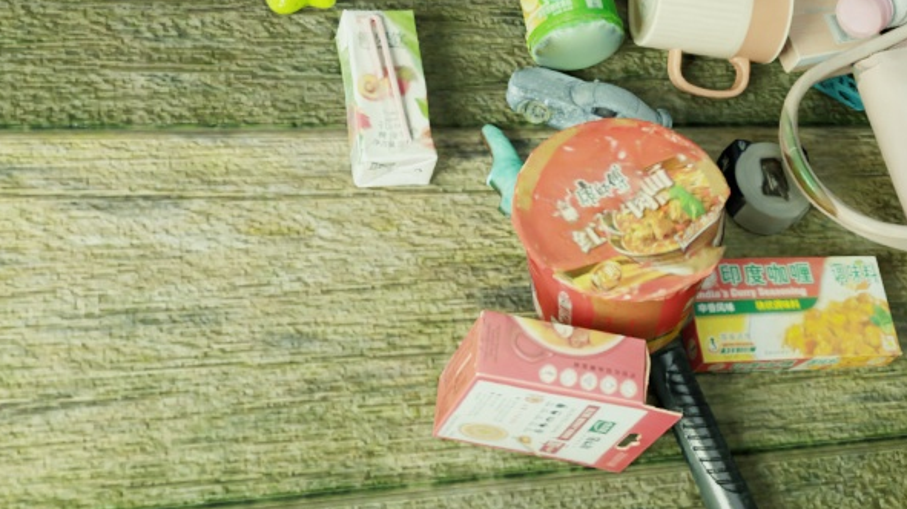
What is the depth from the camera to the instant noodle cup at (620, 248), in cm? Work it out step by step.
Opposite edges: (654, 123), (654, 349)
True size parallel to the image plane ≈ 14.6 cm
Apparent size = 349 - 123 = 226 px
Focal length ≈ 1410 px
Depth = focal length · true size / apparent size = 1410 · 14.6 / 226 = 91.1 cm
